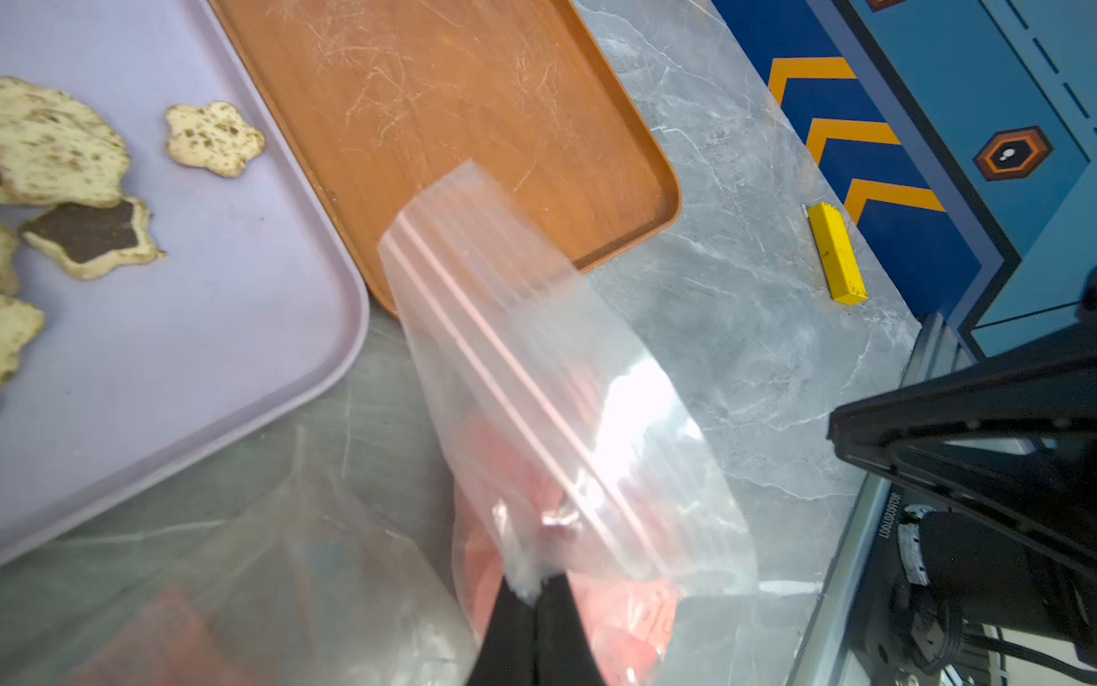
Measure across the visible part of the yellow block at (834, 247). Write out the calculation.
Physical span: about 9.4 cm
Edges: (821, 203), (852, 304)
Span in pixels = sqrt((852 - 821)^2 + (304 - 203)^2) = 106 px
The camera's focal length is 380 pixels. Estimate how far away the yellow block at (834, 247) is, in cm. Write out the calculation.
Distance from the camera = focal length * physical span / span in pixels = 380 * 9.4 / 106 = 33.7 cm
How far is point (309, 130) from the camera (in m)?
0.17
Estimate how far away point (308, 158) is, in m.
0.17
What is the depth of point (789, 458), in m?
0.26
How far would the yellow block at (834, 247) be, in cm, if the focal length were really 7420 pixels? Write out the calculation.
Distance from the camera = focal length * physical span / span in pixels = 7420 * 9.4 / 106 = 658.0 cm
